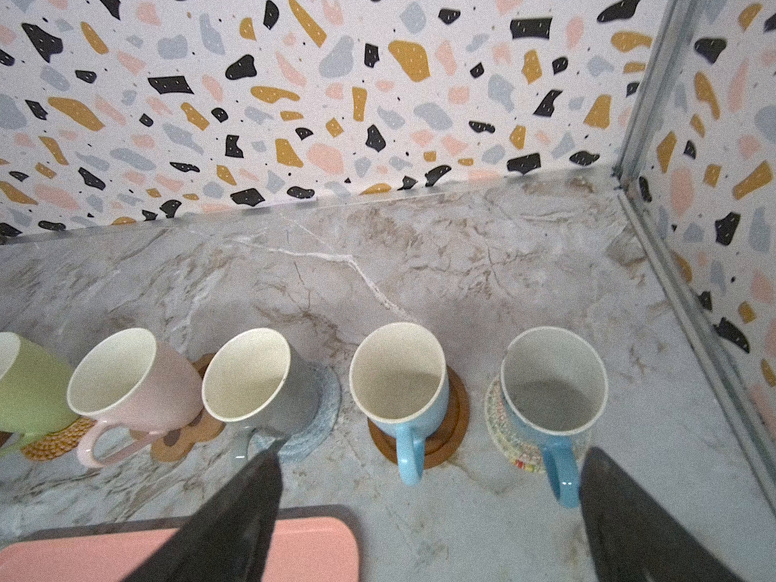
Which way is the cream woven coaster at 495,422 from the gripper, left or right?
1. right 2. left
1
